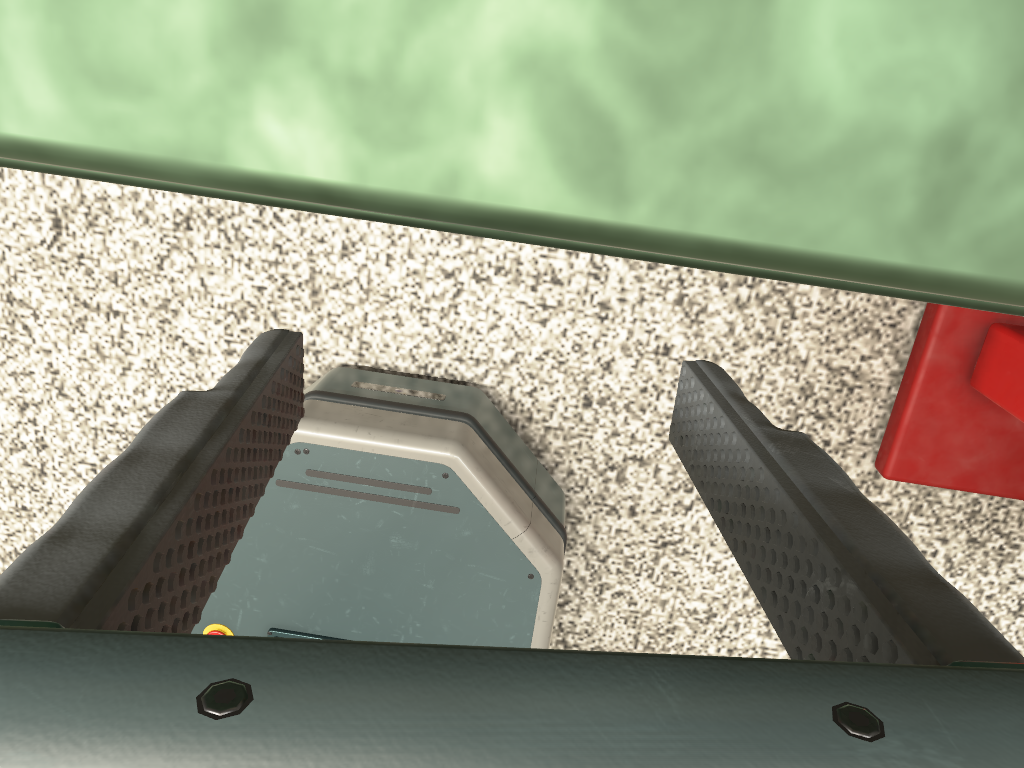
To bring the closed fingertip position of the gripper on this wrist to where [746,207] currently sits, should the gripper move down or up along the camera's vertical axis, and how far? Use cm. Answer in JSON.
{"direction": "up", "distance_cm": 6.5}

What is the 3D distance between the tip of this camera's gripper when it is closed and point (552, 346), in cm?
99.5

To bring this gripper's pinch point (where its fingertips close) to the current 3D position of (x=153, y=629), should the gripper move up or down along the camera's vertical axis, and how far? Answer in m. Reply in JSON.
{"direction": "down", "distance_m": 0.034}

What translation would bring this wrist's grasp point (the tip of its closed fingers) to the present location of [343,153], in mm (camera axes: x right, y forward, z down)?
(-57, 76, -86)

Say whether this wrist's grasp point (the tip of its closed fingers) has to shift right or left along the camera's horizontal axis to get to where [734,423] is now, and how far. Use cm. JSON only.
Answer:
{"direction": "right", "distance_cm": 5.4}

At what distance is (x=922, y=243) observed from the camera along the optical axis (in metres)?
0.279

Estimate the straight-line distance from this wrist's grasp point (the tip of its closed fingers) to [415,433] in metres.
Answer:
0.809

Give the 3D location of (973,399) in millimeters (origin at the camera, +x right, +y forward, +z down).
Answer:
(678, 1125, 23)

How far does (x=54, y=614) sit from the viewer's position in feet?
0.297

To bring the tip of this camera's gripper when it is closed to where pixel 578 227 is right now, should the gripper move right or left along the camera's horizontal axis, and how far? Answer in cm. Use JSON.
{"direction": "right", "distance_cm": 3.0}

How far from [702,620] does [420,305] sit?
736mm

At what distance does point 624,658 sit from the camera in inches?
3.06

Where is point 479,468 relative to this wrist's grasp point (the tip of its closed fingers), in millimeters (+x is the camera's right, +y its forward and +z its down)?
(-38, 799, 110)

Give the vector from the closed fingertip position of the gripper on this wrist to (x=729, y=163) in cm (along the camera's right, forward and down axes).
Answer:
(8.3, 6.7, -8.0)

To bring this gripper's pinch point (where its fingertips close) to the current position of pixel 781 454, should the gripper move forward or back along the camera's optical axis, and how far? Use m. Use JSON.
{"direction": "back", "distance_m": 0.055}

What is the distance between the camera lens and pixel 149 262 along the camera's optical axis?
1204 mm

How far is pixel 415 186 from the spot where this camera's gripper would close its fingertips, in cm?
11.3

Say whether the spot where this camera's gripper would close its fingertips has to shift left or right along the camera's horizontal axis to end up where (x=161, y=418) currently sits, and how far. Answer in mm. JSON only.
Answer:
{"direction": "left", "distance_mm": 60}

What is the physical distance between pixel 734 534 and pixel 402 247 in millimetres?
1053

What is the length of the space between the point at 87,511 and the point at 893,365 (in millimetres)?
1237
